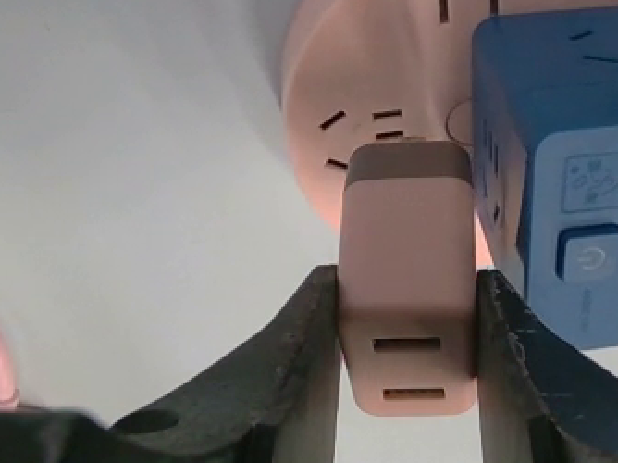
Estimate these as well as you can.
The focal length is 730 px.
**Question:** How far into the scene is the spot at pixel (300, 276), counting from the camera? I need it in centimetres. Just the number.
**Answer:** 25.3

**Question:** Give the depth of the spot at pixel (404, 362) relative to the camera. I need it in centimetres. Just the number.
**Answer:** 13.6

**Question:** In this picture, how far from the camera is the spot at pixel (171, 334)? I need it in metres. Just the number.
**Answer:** 0.265

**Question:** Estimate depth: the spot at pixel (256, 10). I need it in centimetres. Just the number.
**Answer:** 19.7

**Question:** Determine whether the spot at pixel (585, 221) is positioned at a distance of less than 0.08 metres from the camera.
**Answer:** No

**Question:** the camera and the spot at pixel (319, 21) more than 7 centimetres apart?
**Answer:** Yes

